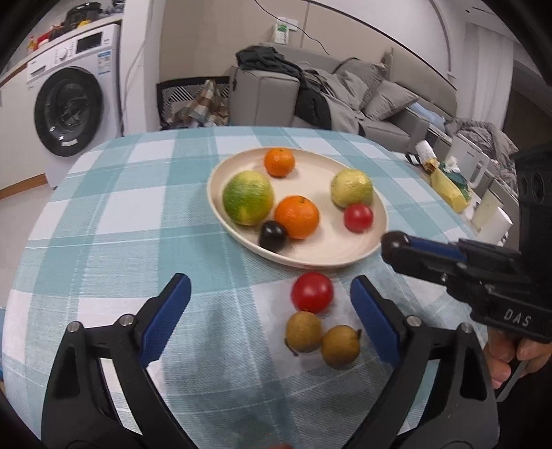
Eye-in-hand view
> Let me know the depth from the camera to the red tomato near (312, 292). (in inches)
6.3 in from the camera.
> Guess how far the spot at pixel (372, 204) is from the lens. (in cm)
It's roughly 28.0 cm from the lens.
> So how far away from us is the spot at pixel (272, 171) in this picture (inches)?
12.5 in from the camera.
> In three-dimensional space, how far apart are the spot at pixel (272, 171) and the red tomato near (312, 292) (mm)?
205 mm
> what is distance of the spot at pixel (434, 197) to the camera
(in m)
0.398 m.
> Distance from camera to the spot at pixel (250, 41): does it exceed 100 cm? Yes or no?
yes
